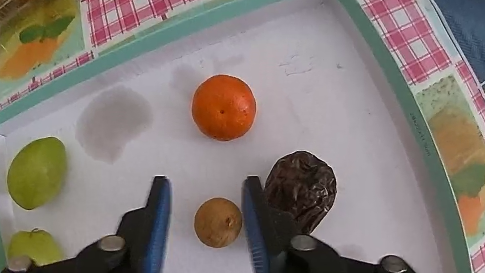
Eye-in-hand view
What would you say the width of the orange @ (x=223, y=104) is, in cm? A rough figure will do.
Somewhere near 3 centimetres.
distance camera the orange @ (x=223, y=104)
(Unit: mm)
It's 156 millimetres away.
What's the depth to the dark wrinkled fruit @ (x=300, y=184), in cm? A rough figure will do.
It's about 13 centimetres away.
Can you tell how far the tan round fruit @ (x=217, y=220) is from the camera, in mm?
The tan round fruit @ (x=217, y=220) sits about 144 millimetres away.
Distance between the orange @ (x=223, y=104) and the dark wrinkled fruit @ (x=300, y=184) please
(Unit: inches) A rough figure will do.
approx 2 inches
